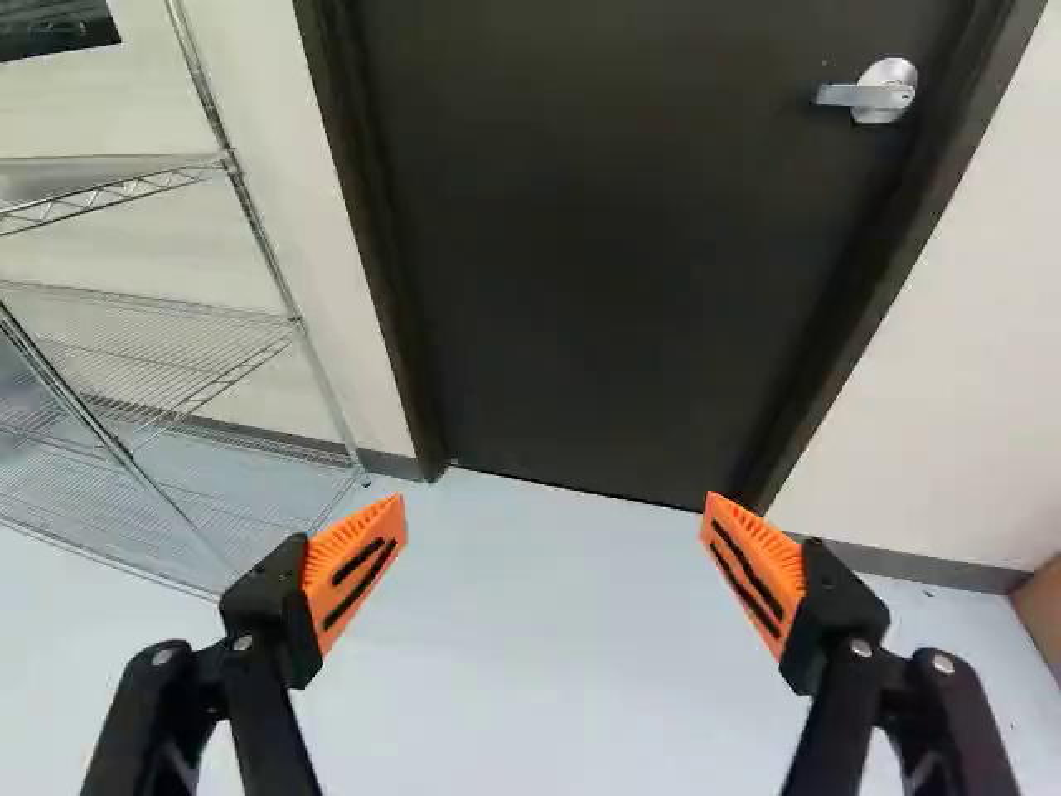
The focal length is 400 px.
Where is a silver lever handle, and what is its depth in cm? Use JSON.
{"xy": [869, 92], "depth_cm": 53.4}
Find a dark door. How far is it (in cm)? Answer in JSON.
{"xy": [582, 251], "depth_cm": 81.6}
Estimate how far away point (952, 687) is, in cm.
9.2
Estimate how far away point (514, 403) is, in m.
1.115
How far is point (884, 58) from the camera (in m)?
0.533
